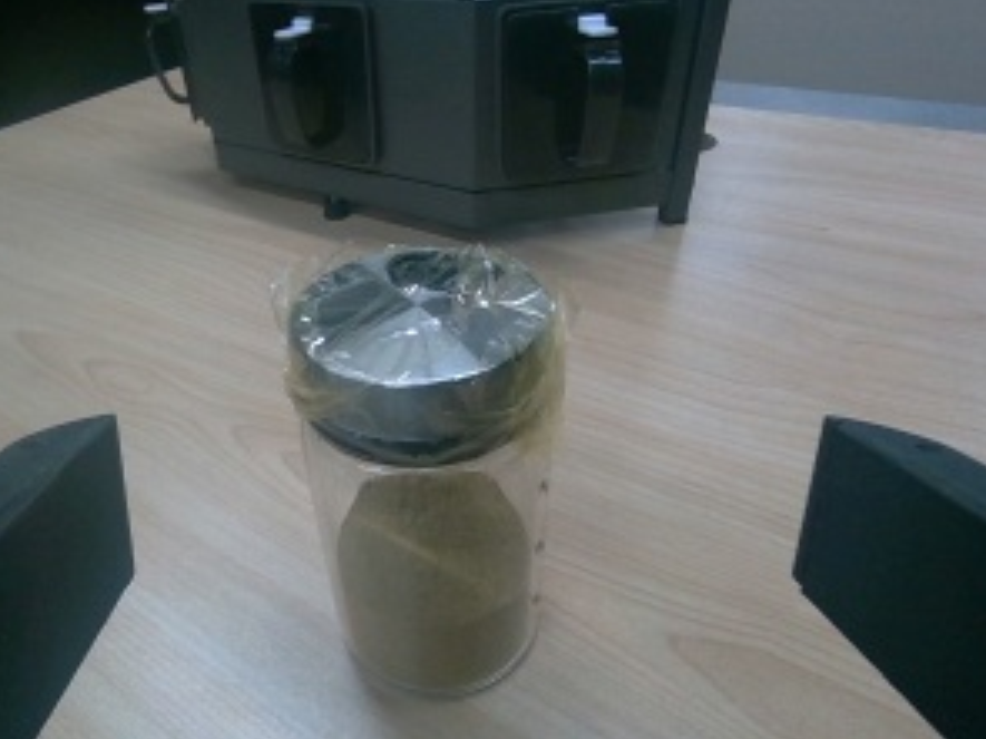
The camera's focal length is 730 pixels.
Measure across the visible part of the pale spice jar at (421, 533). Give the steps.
Actual size ≈ 11.6 cm
Endpoints: (421, 249), (421, 693)
Size in the image = 693 - 249 = 444 px
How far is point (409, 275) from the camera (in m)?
0.160
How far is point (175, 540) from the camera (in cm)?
25.0
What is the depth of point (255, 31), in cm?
43.5
